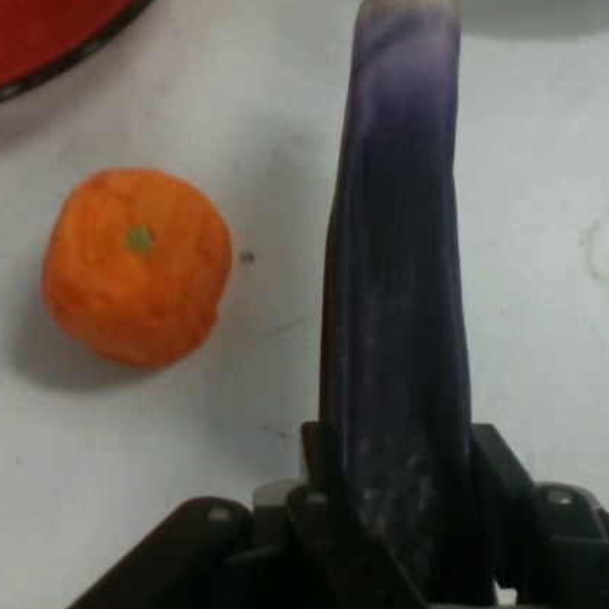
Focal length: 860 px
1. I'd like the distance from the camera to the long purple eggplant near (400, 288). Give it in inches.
about 7.2 inches
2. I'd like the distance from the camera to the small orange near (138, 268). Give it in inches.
about 9.9 inches
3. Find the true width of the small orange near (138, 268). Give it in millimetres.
about 56 millimetres
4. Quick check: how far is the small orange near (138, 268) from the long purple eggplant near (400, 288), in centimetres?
about 9.5 centimetres
